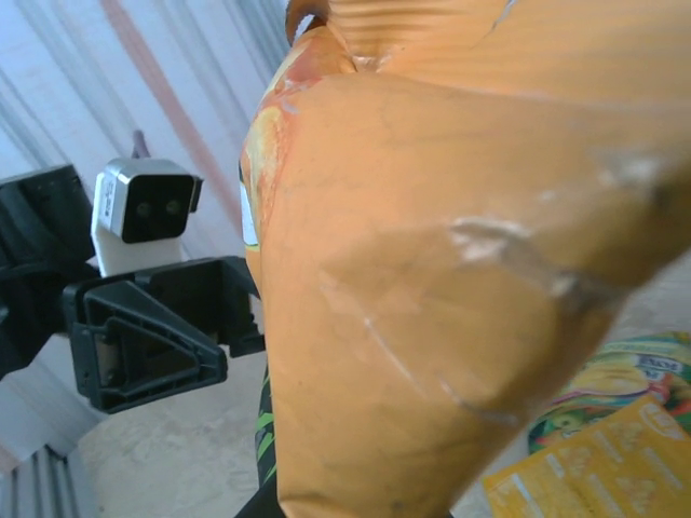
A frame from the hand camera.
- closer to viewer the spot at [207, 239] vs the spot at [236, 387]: the spot at [236, 387]
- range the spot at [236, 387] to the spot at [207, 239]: 33 centimetres
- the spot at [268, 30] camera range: 83 centimetres
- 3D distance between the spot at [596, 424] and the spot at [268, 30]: 84 centimetres
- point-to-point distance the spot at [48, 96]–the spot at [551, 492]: 79 centimetres
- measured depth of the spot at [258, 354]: 63 centimetres
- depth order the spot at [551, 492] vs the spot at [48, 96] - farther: the spot at [48, 96]
